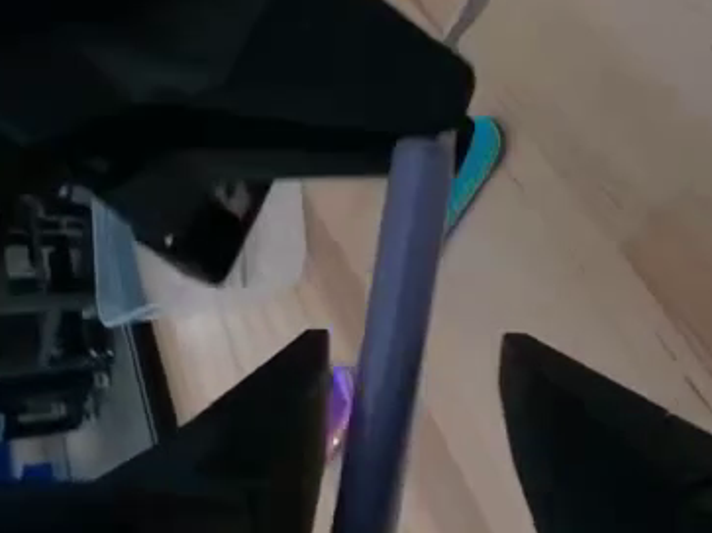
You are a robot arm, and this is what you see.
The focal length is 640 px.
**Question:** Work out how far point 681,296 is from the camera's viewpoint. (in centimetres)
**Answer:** 17.5

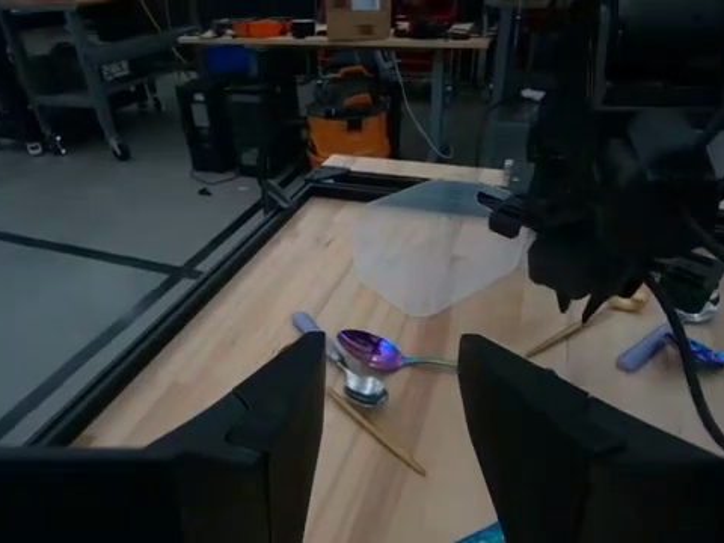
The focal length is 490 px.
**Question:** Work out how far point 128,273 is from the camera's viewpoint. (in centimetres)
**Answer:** 218.9

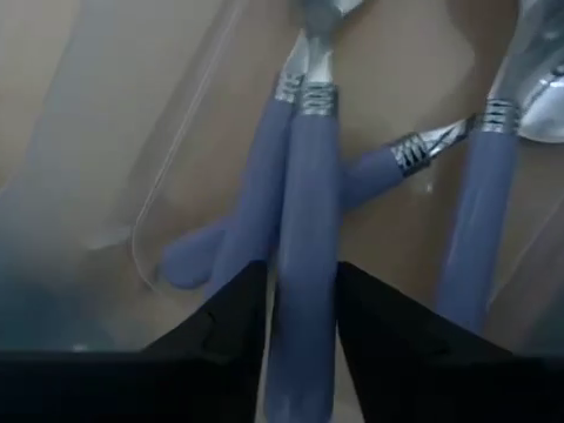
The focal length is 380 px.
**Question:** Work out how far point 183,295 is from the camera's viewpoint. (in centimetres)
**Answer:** 13.5

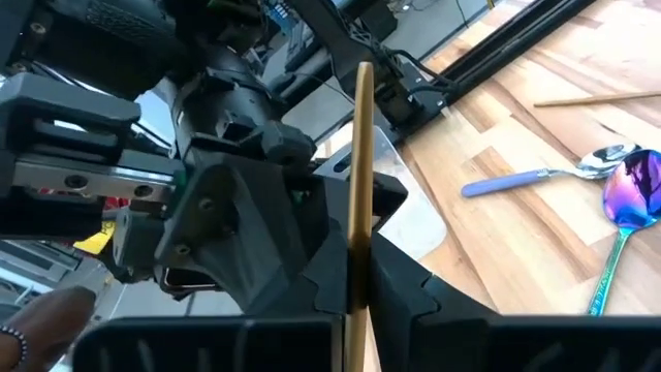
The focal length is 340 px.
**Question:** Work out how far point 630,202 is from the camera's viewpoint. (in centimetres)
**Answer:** 27.0

